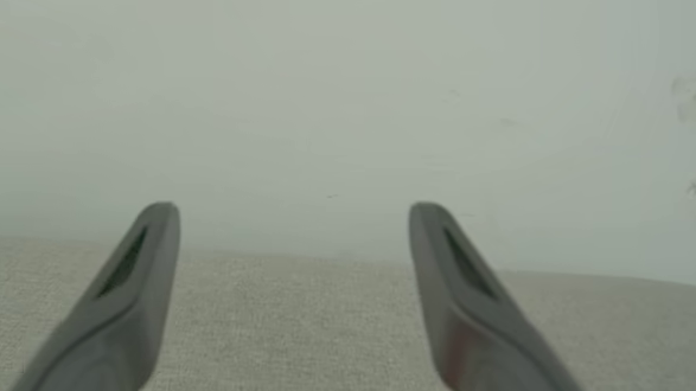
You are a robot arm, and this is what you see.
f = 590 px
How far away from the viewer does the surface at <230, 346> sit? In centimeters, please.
31.8
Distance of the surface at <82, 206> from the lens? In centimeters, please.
60.4
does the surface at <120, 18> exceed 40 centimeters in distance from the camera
yes
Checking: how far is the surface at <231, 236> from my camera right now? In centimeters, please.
61.8
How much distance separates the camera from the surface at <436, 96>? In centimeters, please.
56.7
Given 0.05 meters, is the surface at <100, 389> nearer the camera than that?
no
